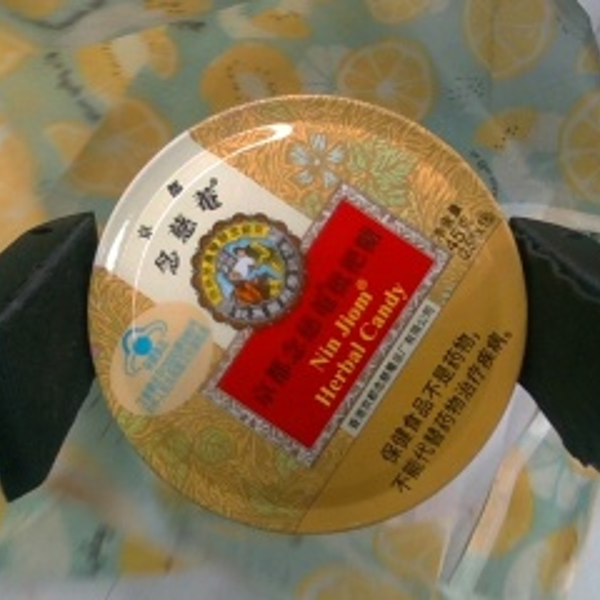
what is distance of the round gold-and-red candy tin to the camera
A) 0.080 m
B) 0.040 m
Answer:
A)
Quick check: width of the round gold-and-red candy tin?
A) 0.066 m
B) 0.130 m
Answer:
A)
